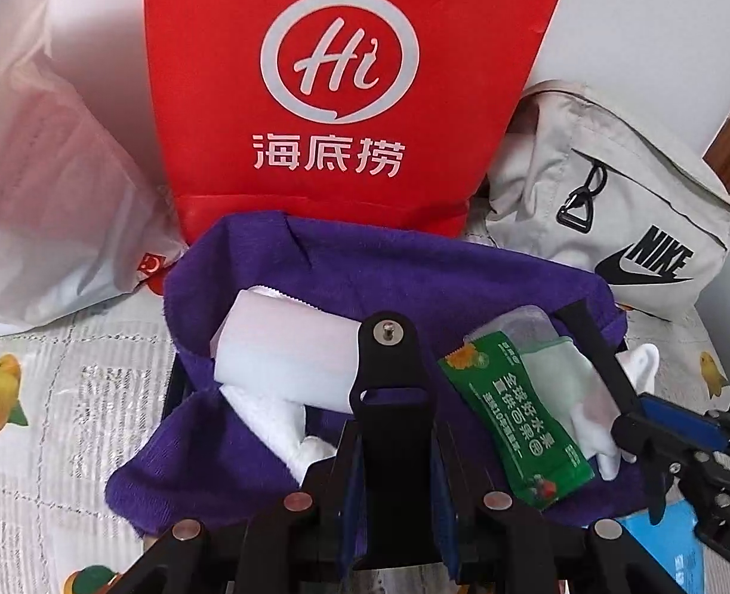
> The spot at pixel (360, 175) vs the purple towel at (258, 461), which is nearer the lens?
purple towel at (258, 461)
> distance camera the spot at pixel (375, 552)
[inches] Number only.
3.9
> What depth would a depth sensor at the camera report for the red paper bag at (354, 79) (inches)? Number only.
7.1
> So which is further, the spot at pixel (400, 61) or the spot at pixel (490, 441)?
spot at pixel (490, 441)
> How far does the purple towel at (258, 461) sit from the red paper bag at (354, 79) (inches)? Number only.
8.7
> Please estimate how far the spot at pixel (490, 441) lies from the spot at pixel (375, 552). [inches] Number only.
5.6
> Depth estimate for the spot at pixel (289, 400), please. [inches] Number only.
7.4
